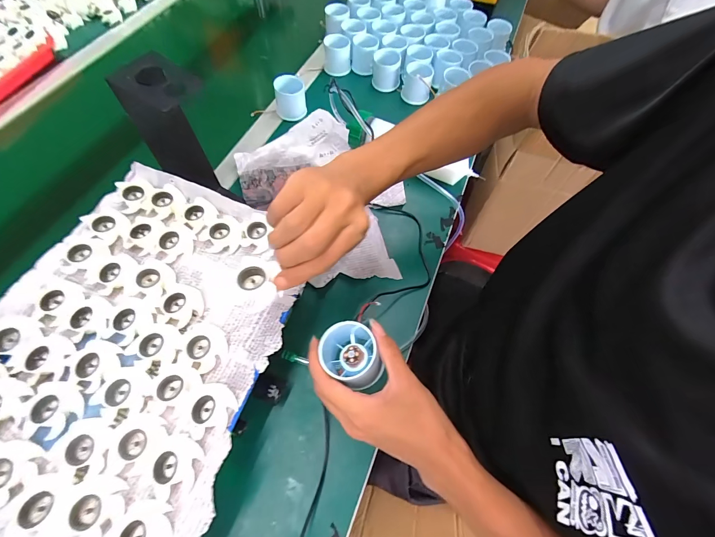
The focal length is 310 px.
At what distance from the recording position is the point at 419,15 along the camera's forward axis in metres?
0.668

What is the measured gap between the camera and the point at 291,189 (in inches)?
9.29

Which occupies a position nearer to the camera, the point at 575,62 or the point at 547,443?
the point at 547,443

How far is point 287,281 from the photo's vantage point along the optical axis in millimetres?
243

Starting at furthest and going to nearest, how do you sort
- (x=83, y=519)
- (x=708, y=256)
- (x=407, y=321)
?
(x=407, y=321), (x=83, y=519), (x=708, y=256)

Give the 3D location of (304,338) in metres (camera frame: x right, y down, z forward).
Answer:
(-0.064, 0.085, 0.382)

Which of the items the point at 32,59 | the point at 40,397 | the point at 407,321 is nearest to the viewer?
the point at 40,397

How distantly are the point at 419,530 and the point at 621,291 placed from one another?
58.7cm

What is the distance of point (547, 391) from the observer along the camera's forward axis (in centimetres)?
26.4

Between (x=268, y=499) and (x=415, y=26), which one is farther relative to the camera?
(x=415, y=26)

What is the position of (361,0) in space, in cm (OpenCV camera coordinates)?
(0.9, -57.6, 67.8)

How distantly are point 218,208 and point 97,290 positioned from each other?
0.150 metres

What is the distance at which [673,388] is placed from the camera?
0.519 ft

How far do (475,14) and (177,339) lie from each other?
0.838 meters

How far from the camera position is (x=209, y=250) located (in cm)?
35.1

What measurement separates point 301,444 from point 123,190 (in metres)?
0.355

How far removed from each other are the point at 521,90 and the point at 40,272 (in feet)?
1.729

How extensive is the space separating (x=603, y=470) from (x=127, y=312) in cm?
40.3

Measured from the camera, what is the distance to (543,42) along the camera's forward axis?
0.584 m

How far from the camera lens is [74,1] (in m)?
0.714

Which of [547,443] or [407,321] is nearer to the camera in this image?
[547,443]

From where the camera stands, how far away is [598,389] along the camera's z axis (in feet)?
0.691

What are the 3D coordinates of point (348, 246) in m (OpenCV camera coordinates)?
(-0.007, -0.017, 0.238)
